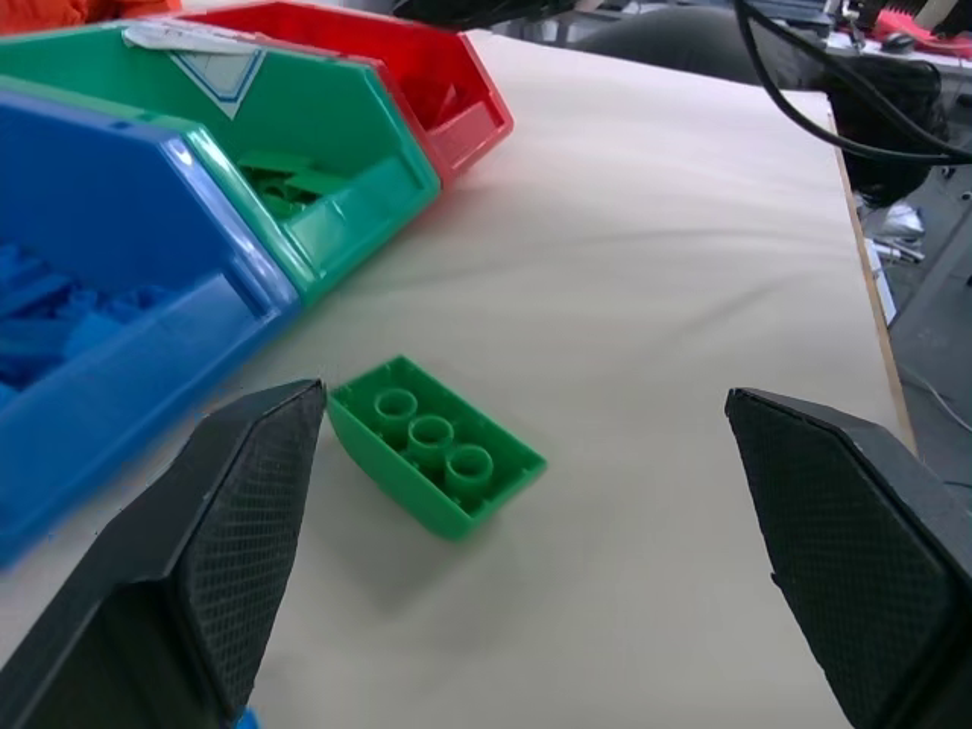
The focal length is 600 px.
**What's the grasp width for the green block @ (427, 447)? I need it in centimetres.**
approx. 3.5 cm

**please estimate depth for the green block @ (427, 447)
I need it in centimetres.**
approx. 16.6 cm

